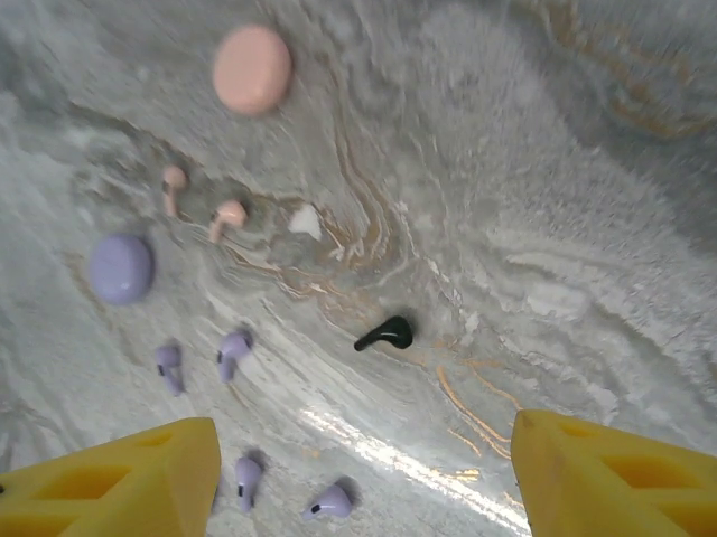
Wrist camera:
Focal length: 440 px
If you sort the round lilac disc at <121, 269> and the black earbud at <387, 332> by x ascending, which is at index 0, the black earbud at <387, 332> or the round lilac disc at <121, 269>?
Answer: the round lilac disc
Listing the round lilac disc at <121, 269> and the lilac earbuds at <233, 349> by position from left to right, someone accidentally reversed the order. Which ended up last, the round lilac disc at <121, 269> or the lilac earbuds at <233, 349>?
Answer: the round lilac disc
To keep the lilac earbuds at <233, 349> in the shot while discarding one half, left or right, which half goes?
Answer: right
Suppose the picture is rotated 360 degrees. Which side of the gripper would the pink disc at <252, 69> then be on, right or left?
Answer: left
